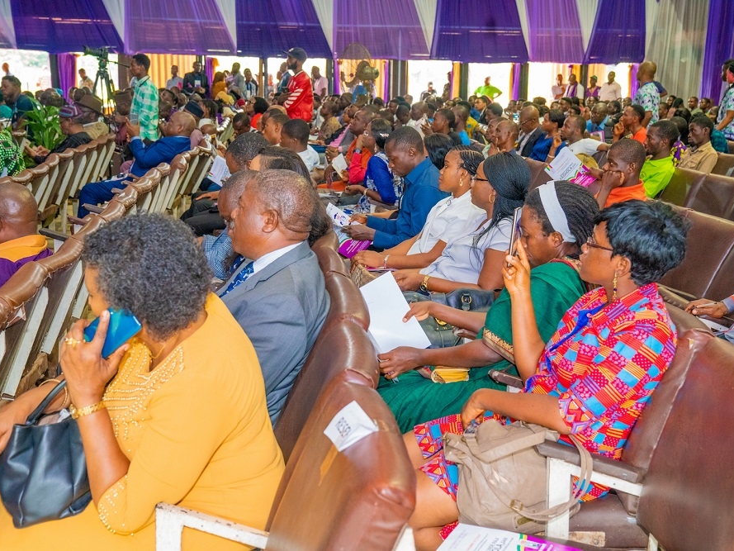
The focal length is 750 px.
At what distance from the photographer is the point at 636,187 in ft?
15.3

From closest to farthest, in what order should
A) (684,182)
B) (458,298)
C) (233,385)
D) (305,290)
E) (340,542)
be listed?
(340,542) < (233,385) < (305,290) < (458,298) < (684,182)

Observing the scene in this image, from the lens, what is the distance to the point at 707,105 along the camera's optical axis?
13.4 meters

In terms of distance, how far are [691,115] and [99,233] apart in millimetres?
11007

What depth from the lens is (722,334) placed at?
123 inches

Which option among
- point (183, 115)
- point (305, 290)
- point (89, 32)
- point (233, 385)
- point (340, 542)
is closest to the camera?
point (340, 542)

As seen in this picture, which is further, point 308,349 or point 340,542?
point 308,349

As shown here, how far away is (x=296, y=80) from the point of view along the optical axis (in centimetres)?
881

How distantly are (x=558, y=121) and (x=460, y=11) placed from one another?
530 inches

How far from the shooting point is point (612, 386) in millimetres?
1759

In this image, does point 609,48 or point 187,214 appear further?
point 609,48

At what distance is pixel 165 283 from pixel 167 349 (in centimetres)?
15

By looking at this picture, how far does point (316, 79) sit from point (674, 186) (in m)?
13.6

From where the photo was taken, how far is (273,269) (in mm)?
2157

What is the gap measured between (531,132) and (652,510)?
6.61 metres

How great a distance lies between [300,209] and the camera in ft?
7.44

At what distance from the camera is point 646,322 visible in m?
1.77

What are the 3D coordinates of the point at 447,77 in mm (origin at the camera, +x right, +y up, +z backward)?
(2342, 5793, -21746)

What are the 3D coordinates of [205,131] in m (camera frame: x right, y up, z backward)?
(-1.89, 1.68, -8.72)

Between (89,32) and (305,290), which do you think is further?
(89,32)

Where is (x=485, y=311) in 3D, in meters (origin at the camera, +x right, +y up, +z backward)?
(0.48, -0.15, -3.00)

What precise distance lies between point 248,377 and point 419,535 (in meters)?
0.72

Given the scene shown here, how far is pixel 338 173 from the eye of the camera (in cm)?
654
